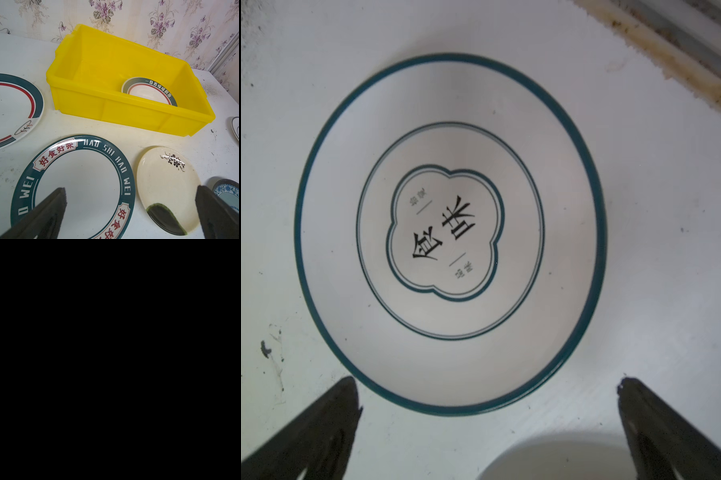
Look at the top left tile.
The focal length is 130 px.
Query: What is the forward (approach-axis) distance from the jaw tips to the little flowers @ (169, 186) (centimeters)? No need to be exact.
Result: 13
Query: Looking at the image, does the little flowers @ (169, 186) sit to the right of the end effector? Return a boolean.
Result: true
